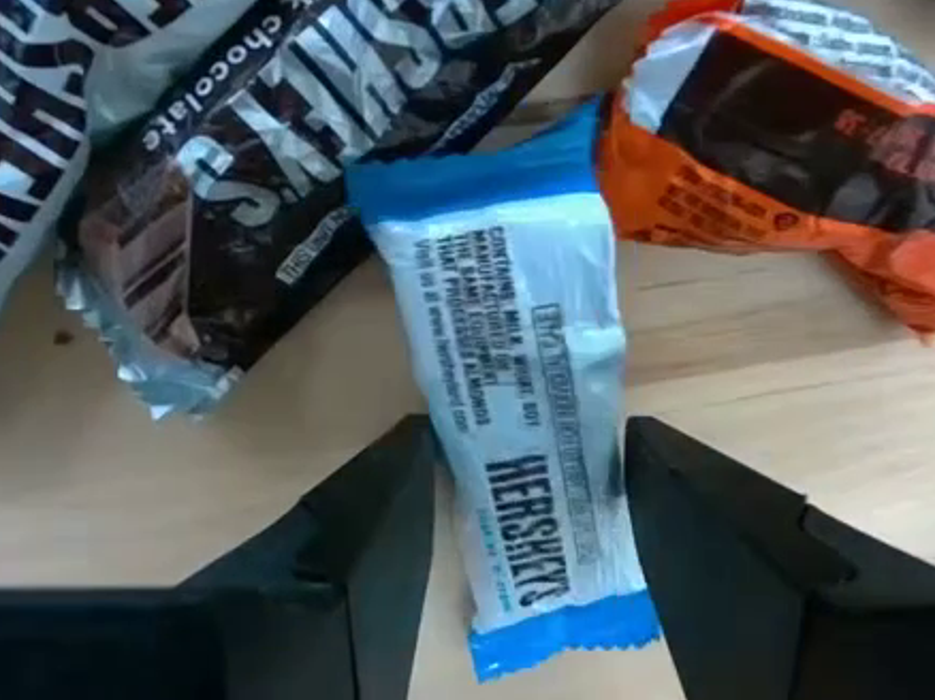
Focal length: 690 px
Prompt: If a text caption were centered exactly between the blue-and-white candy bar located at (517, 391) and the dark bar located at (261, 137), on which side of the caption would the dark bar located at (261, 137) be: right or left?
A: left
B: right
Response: A

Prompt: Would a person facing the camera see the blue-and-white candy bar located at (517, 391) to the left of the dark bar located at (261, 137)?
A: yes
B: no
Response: A

